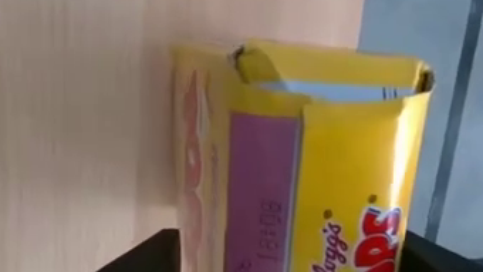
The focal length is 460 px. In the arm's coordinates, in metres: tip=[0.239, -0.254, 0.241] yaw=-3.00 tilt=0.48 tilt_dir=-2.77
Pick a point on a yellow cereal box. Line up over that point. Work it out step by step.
Yellow cereal box: at (299, 116)
Spot straight below the gripper: (287, 245)
Gap right in the image ≈ -0.011 m, after correcting for the viewing angle (in raw pixels, the point is right of the landing spot)
Gap up in the image ≈ 0.033 m
Image right, in the arm's axes = (cos(yaw), sin(yaw)) = (cos(-3.00), sin(-3.00)) = (-0.990, -0.141)
Image up, in the arm's axes = (-sin(yaw), cos(yaw)) = (0.141, -0.990)
Move = gap right × image right + gap up × image up = -0.011 × (-0.990, -0.141) + 0.033 × (0.141, -0.990) = (0.016, -0.031) m
New position = tip + move = (0.239, -0.254) + (0.016, -0.031) = (0.255, -0.285) m
Distance to move = √(0.016² + (-0.031)²) = 0.035 m
Lined up before the move (within 0.02 m)? 0.035 ≥ 0.02, so no
